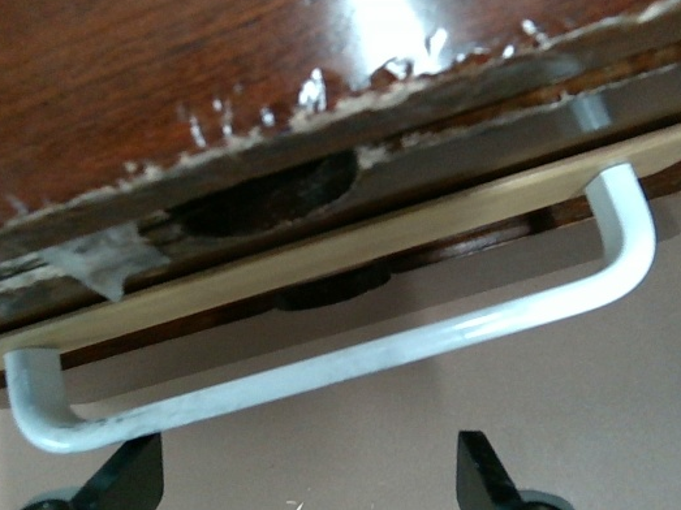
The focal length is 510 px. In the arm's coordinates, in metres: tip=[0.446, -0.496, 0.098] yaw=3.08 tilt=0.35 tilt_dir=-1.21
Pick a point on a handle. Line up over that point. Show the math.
Handle: at (44, 418)
Going straight down, the gripper lands at: (352, 430)
Error right in the picture ≈ -0.056 m
Error up in the picture ≈ 0.016 m
Picture right, in the arm's axes = (cos(yaw), sin(yaw)) = (cos(3.08), sin(3.08)) = (-0.998, 0.062)
Picture up, in the arm's axes = (-sin(yaw), cos(yaw)) = (-0.062, -0.998)
Move = error right · picture right + error up · picture up = -0.056 · (-0.998, 0.062) + 0.016 · (-0.062, -0.998) = (0.055, -0.019) m
Target = tip + move = (0.446, -0.496) + (0.055, -0.019) = (0.501, -0.515) m
Distance to move = √(0.055² + (-0.019)²) = 0.058 m
Lined up already (within 0.02 m)? 0.058 ≥ 0.02, so no
